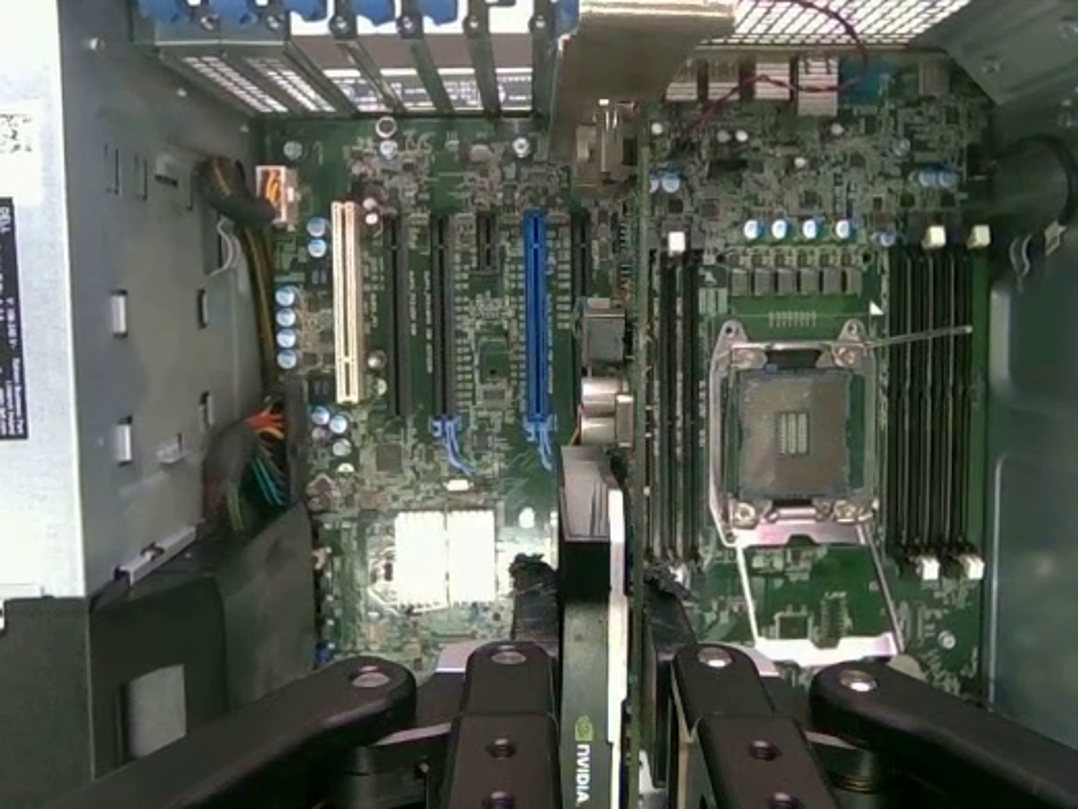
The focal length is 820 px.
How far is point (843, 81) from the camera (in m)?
0.350
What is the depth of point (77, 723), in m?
0.219
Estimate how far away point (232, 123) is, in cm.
33.2
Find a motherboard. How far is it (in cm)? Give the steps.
Position in the image: (735, 305)
Endpoints: (284, 374), (983, 374)
Span in the image = 983 - 284 = 699 px
Physical span: about 31.6 cm
Depth = focal length * physical span / span in the image = 820 * 31.6 / 699 = 37.1 cm
